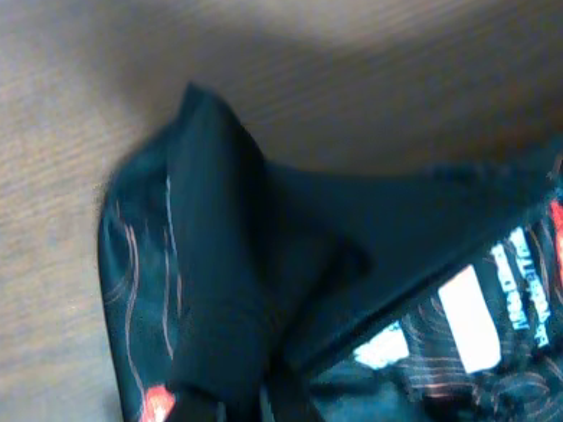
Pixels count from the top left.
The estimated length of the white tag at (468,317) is 6 centimetres.
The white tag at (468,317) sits 28 centimetres from the camera.
